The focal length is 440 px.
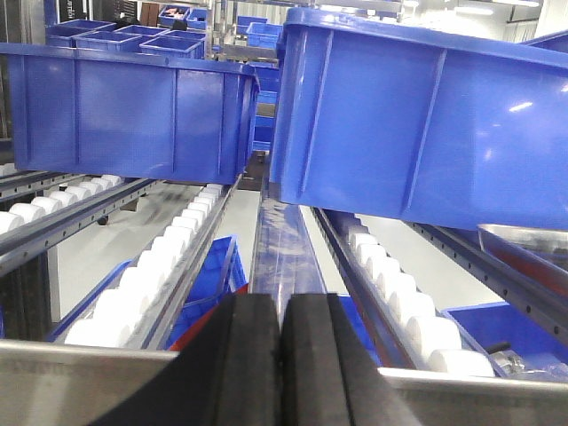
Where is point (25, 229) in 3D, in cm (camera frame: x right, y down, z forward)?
(-23.2, 3.5, 41.3)

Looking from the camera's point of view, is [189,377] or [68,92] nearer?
[189,377]

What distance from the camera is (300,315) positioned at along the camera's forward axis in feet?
0.308

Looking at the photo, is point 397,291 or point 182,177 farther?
point 182,177

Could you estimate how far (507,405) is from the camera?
0.160 m

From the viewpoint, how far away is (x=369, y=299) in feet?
1.060

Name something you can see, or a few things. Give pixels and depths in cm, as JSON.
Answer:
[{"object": "brushed-steel shelf rail", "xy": [80, 382], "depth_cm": 16.2}]

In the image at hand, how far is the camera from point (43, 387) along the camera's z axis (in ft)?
0.530

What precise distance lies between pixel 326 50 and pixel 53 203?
33.8cm

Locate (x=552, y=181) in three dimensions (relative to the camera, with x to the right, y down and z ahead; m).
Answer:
(0.280, -0.010, 0.445)

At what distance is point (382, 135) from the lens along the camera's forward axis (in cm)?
41.7

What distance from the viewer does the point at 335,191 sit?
17.00 inches

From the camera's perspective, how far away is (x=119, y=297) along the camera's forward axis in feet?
0.885

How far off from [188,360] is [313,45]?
34.3 cm

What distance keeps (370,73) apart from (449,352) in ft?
0.806

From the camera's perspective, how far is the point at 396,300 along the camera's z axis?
298 mm

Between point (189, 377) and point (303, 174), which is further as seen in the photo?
point (303, 174)
